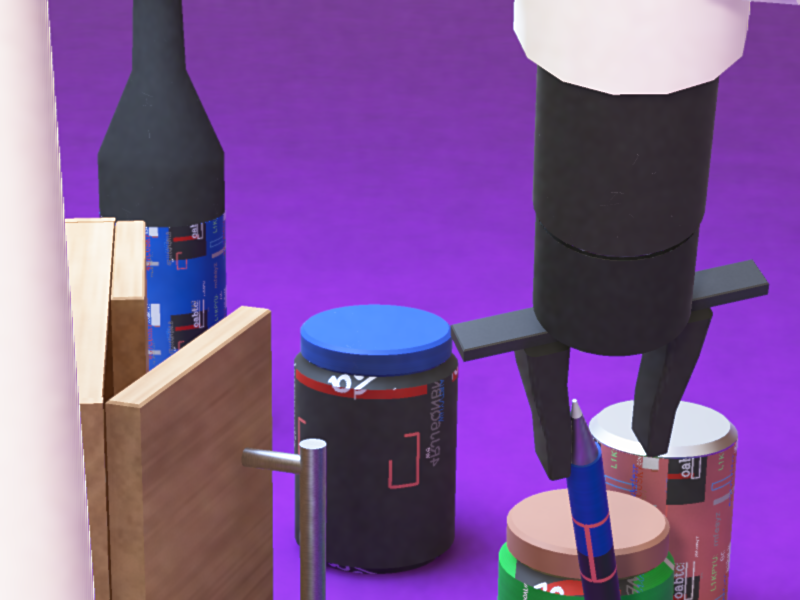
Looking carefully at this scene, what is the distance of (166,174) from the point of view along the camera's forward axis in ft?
3.915

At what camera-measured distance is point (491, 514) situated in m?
1.179

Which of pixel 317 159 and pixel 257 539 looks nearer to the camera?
pixel 257 539

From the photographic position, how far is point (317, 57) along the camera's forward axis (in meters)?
2.517

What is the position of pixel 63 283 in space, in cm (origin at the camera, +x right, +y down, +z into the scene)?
(-5.7, -0.3, 34.7)

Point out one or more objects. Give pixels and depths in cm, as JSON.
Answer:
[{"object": "jar", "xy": [380, 433], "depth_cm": 107.0}]

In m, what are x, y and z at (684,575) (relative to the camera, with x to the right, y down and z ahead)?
(0.140, 0.136, 1.003)

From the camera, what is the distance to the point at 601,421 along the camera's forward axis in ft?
3.336

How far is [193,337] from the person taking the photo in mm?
1229

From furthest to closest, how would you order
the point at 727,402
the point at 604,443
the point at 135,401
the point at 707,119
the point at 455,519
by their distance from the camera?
the point at 727,402, the point at 455,519, the point at 604,443, the point at 135,401, the point at 707,119

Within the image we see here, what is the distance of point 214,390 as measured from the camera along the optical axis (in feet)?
2.635

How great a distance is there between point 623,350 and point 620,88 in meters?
0.115

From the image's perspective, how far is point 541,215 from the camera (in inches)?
26.69

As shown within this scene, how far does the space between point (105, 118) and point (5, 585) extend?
1.860 m

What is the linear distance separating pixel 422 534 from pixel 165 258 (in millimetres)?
241

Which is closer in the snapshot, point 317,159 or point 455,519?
point 455,519

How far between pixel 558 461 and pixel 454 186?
1173mm

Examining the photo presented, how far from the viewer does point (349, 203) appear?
184.7 cm
